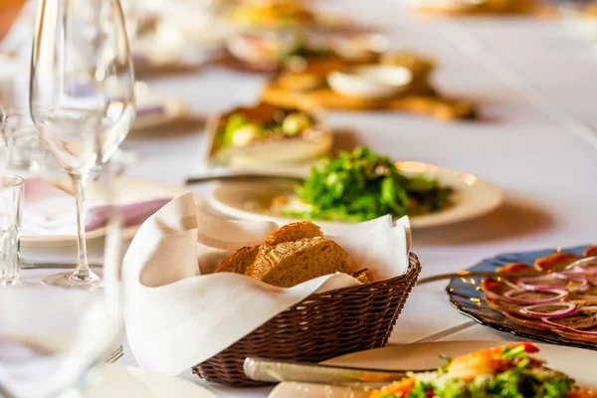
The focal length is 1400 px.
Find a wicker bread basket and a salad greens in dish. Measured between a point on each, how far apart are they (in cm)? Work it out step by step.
Wicker bread basket: pixel (318, 327), depth ≈ 100.0 cm
Salad greens in dish: pixel (363, 191), depth ≈ 138.1 cm
Offset across the image ≈ 11.1 cm
Depth offset = 138.1 − 100.0 = 38.1 cm
Distance = √(offset across the image² + depth offset²) = √(11.1² + 38.1²) = 39.7 cm
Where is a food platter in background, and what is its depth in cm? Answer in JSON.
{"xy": [461, 209], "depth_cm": 139.6}
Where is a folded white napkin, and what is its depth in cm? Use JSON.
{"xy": [224, 300], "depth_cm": 97.5}
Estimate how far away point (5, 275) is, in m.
1.085
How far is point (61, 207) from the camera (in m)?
1.252
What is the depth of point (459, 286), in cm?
115.4
